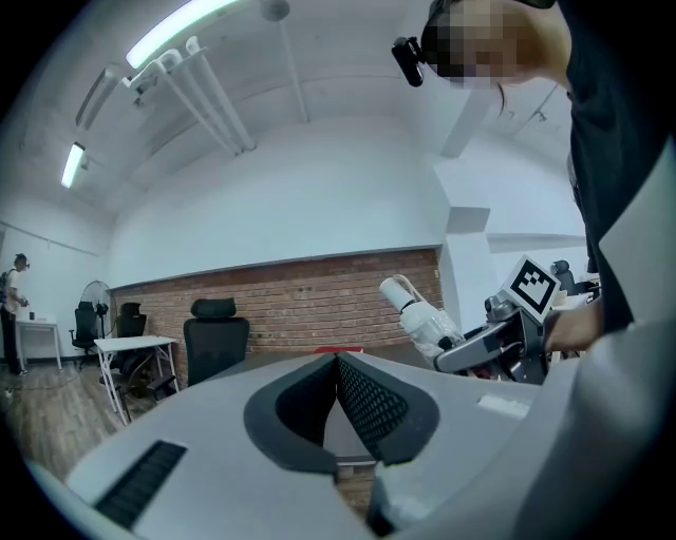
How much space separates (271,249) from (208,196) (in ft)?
3.697

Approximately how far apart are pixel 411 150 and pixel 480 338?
1810 mm

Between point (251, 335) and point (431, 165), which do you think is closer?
point (431, 165)

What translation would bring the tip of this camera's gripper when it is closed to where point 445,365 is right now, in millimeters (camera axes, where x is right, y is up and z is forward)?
(126, -65, 51)

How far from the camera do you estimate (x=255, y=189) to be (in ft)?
4.361

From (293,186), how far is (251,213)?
0.440m

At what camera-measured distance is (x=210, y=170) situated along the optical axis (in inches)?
57.79

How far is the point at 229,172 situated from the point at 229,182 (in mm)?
178

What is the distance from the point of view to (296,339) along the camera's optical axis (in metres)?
1.196

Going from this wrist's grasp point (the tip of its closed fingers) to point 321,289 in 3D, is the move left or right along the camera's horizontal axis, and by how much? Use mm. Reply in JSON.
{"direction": "left", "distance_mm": 135}

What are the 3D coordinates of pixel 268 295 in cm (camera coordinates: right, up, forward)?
(-57.8, -20.8, 127.6)

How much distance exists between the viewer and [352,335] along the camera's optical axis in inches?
46.21

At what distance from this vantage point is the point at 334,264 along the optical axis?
4.211 ft

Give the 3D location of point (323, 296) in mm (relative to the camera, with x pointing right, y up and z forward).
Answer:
(-109, -203, 1243)

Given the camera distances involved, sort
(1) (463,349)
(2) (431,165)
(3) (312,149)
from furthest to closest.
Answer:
1. (3) (312,149)
2. (2) (431,165)
3. (1) (463,349)

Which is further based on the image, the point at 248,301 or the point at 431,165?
the point at 248,301

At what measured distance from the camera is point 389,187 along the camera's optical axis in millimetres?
1218

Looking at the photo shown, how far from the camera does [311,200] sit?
4.088 ft

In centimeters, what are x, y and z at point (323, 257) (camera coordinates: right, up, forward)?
(-10.8, 10.4, 123.5)

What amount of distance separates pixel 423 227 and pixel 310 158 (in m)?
1.203

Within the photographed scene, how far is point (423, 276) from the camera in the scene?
1216 mm

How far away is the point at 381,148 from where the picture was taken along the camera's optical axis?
1.304 meters

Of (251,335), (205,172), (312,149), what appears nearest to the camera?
(251,335)

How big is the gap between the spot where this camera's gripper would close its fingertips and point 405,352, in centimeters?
90.9

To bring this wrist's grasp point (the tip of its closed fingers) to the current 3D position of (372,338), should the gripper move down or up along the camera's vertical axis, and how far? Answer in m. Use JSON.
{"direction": "down", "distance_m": 0.461}

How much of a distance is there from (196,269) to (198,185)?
112.2 cm

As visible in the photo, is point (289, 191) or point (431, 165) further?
point (289, 191)
